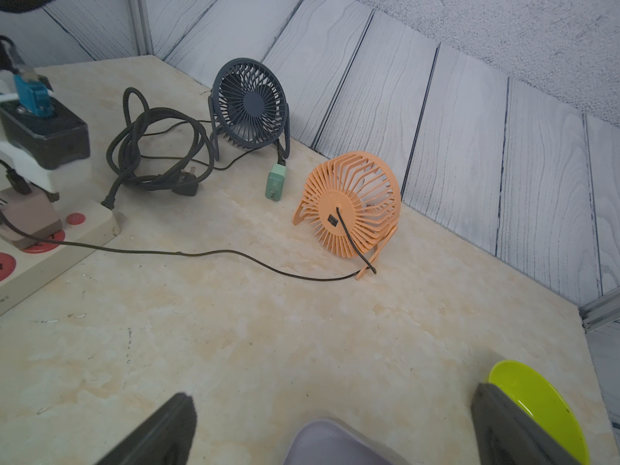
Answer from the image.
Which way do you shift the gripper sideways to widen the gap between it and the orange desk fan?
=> left
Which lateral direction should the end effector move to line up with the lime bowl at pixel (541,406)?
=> right
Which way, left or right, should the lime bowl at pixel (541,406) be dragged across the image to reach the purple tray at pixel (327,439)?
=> left
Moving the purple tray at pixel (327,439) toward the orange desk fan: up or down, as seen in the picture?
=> up
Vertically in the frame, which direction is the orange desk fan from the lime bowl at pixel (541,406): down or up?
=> up
